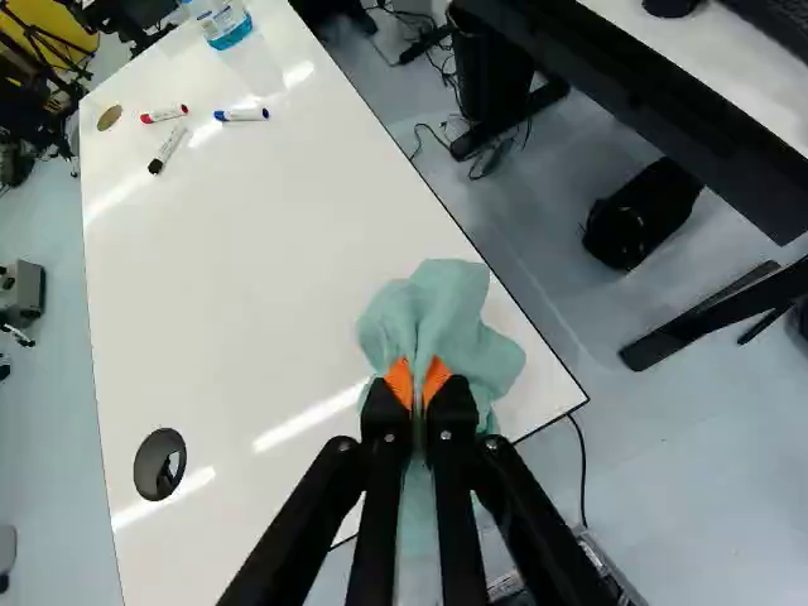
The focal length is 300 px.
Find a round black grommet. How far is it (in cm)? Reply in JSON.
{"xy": [160, 463], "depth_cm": 36.6}
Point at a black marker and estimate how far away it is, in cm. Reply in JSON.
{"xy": [166, 148], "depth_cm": 57.6}
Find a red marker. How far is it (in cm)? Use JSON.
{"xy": [163, 114], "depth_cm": 61.8}
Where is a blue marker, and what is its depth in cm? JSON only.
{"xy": [241, 114], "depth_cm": 55.5}
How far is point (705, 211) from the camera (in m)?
1.08
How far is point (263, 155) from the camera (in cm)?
51.8
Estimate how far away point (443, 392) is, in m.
0.15
